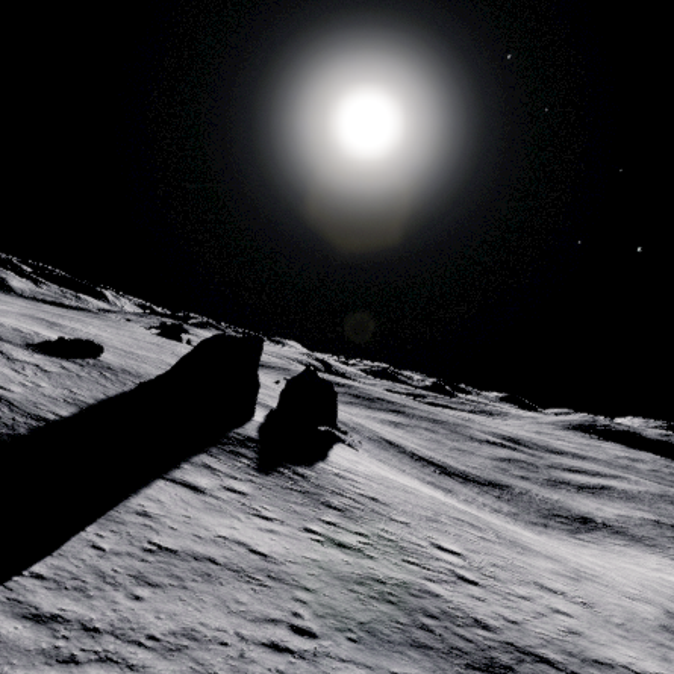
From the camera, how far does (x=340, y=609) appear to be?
1294 centimetres

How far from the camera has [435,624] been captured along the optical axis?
13533 mm

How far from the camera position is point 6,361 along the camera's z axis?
28367 mm

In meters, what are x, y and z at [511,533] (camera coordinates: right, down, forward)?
(12.53, 14.33, 32.92)

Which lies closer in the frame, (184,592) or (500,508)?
(184,592)

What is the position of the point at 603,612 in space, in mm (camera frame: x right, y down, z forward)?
(11229, 11693, 18796)

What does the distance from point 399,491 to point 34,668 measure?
2527 centimetres

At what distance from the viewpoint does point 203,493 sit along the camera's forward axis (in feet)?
62.6

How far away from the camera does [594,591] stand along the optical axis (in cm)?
2192

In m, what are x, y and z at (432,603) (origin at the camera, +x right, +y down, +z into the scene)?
(3.11, 8.73, 14.78)

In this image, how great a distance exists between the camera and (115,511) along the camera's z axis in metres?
15.4

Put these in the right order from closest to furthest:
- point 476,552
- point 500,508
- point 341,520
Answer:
point 341,520
point 476,552
point 500,508

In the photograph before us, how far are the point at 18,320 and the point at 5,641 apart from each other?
4684 centimetres

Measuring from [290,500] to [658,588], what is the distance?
109ft

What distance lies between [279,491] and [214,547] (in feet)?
25.0

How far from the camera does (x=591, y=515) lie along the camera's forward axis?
236 ft

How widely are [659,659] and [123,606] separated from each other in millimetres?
17888

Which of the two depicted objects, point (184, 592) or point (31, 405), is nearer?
point (184, 592)

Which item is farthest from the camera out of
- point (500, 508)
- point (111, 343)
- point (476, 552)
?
point (500, 508)

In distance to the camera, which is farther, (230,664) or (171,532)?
(171,532)

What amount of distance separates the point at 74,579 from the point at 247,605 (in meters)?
4.14

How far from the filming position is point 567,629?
15.9m

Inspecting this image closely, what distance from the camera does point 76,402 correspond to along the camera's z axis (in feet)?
84.0
